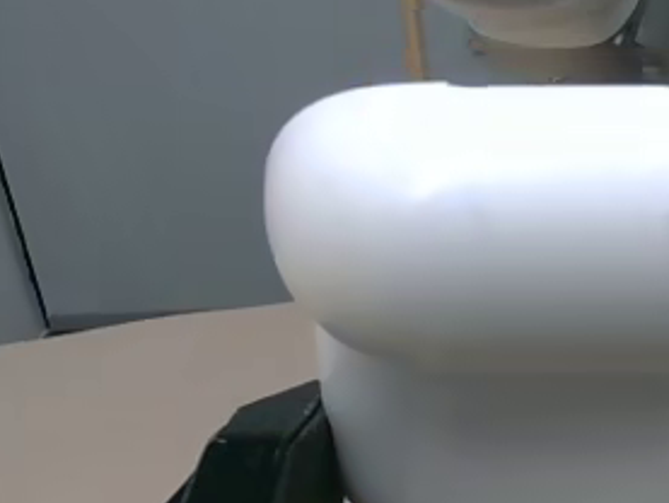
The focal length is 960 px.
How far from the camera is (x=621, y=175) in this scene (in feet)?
0.22

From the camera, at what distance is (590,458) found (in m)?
0.08

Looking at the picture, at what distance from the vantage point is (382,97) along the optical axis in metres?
0.07

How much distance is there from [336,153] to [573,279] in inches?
0.77

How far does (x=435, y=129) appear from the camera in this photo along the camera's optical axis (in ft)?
0.23

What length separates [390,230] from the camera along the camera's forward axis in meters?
0.07

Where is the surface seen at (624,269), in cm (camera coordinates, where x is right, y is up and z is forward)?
(2.0, -0.1, 6.6)

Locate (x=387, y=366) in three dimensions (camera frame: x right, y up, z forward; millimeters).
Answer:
(5, -10, 84)

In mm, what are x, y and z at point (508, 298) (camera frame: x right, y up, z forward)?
(13, -3, 68)

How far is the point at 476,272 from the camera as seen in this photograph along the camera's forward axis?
0.07 metres

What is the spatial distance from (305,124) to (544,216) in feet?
0.07

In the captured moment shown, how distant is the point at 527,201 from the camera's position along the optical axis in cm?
6.7

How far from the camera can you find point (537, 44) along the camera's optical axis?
22.6 centimetres

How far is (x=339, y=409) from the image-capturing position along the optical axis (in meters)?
0.09
